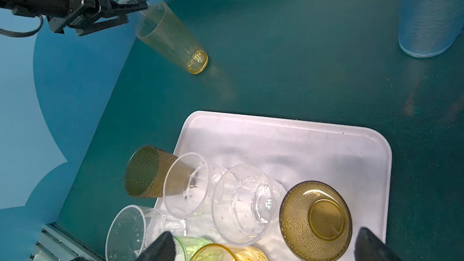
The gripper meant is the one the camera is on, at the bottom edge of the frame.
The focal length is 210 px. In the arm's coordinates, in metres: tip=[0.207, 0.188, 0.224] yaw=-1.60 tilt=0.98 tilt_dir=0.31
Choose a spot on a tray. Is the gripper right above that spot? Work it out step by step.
Tray: at (338, 155)
Going straight down, the gripper lands at: (329, 231)
Offset right in the picture ≈ 0.025 m
Offset up in the picture ≈ 0.092 m
Picture right, in the arm's axes = (cos(yaw), sin(yaw)) = (cos(-1.60), sin(-1.60)) = (-0.029, -1.000)
Picture up, in the arm's axes = (-sin(yaw), cos(yaw)) = (1.000, -0.029)
Move = offset right × picture right + offset up × picture up = 0.025 × (-0.029, -1.000) + 0.092 × (1.000, -0.029) = (0.091, -0.028) m
New position = tip + move = (0.207, 0.188) + (0.091, -0.028) = (0.298, 0.160) m
Length of the move = √(0.091² + (-0.028)²) = 0.095 m
Lined up (within 0.02 m)? 0.095 ≥ 0.02, so no
